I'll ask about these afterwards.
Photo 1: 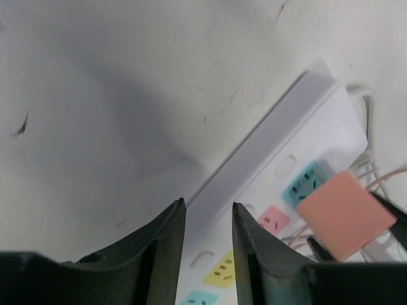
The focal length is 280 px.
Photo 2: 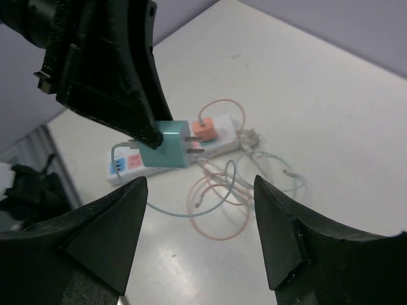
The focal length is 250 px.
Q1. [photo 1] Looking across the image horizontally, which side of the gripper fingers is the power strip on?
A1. right

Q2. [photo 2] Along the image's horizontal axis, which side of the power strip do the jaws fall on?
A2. right

